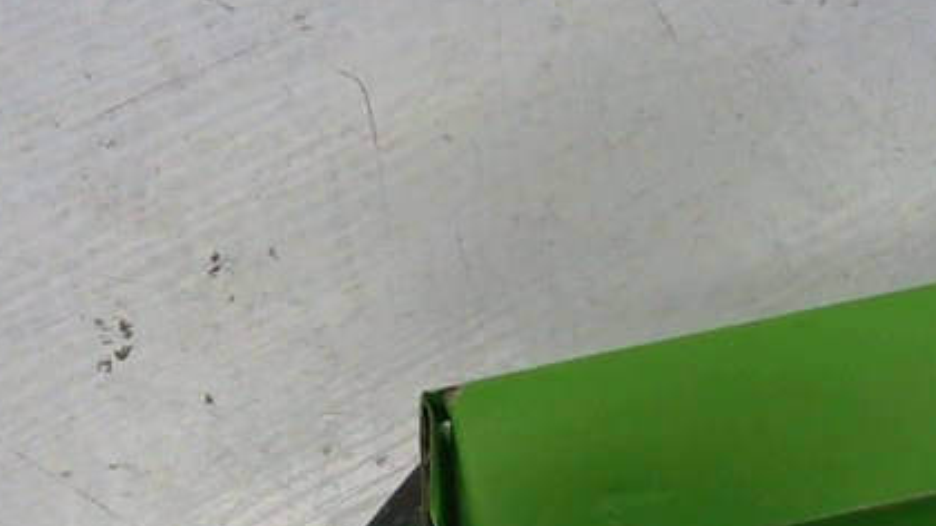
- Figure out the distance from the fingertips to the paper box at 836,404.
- Approx. 7.1 cm.
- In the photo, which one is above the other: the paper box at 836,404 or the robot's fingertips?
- The paper box at 836,404.
